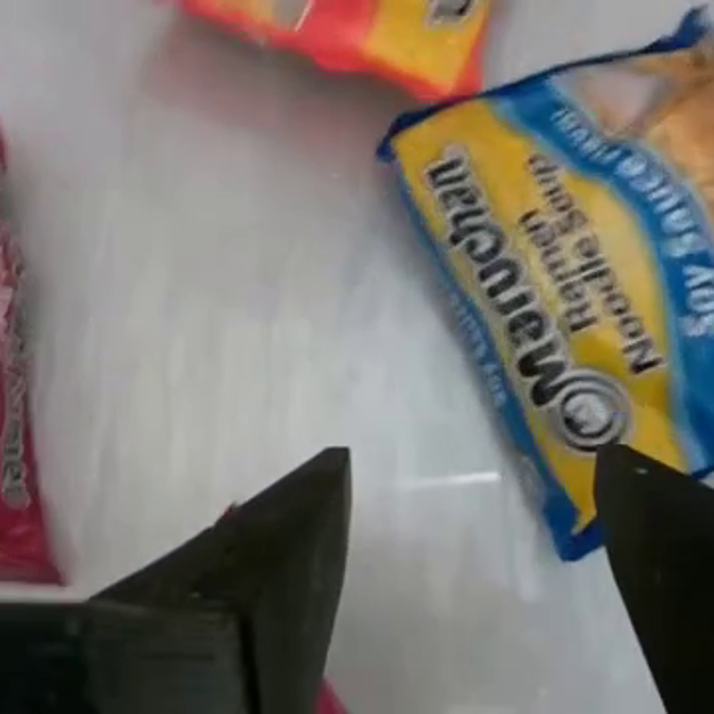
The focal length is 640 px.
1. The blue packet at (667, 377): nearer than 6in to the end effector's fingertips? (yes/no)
Yes
